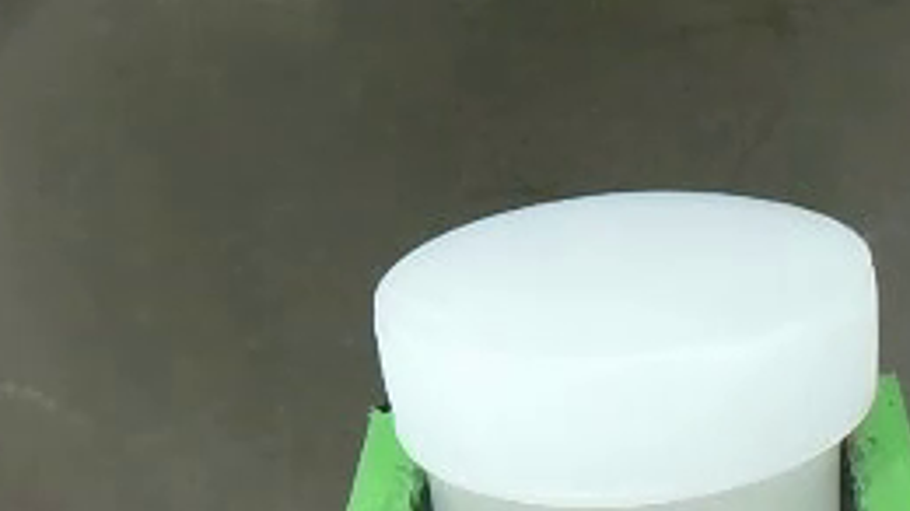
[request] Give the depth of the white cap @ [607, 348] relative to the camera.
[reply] 4.3 inches
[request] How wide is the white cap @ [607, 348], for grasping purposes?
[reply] 1.8 inches
